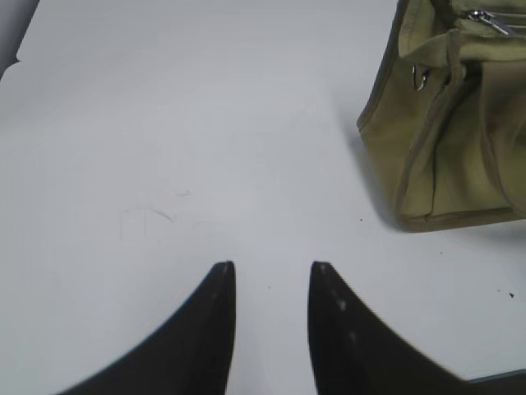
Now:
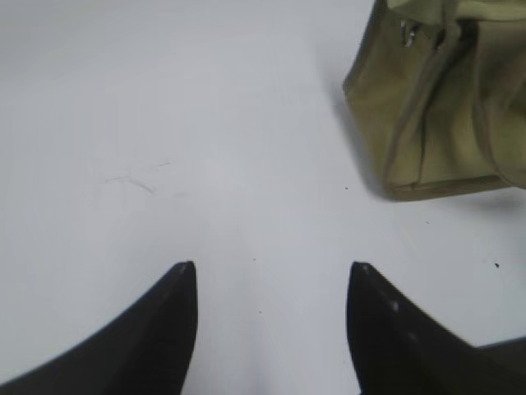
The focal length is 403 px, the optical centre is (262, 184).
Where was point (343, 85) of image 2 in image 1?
[358, 123]
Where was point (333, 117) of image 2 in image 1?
[347, 152]
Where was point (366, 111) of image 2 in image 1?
[379, 147]
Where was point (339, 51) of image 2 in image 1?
[353, 92]
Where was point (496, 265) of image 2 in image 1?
[511, 295]
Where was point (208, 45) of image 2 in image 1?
[230, 87]
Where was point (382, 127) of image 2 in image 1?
[395, 162]
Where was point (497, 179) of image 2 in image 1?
[510, 211]
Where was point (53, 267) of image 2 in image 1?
[78, 289]
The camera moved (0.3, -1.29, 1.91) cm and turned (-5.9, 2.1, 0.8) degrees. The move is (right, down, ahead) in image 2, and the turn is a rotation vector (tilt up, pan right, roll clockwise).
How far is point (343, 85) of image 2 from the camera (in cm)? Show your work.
Same point in image 1: (358, 123)
Lens distortion: small
Without the rotation = (358, 123) rotated by (5.9, -2.1, -0.8) degrees = (343, 79)
Shift in y = 79 - 85 = -6 px, too small to triangulate
Depth: about 46.6 cm
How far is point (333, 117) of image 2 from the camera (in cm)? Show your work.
Same point in image 1: (347, 152)
Lens distortion: small
Without the rotation = (347, 152) rotated by (5.9, -2.1, -0.8) degrees = (332, 109)
Shift in y = 109 - 117 = -8 px, too small to triangulate
Depth: about 48.3 cm
